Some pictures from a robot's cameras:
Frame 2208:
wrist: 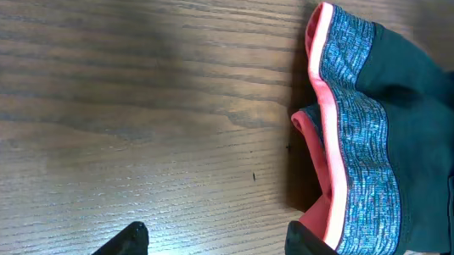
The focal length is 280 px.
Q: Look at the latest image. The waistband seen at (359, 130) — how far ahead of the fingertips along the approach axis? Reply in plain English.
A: Along where the gripper points, the separation between its tips and the waistband seen at (359, 130) is 8.9 centimeters.
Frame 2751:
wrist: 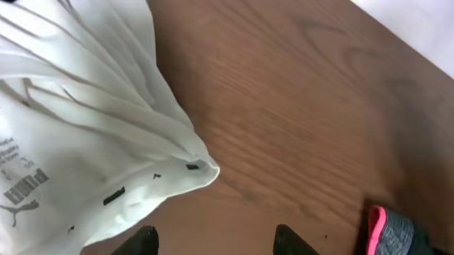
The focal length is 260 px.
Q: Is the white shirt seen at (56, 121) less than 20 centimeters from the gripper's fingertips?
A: Yes
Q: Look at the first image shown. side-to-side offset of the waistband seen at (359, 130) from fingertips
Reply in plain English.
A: Lining my fingers up with the waistband seen at (359, 130) takes a sideways move of 9.5 centimeters right.
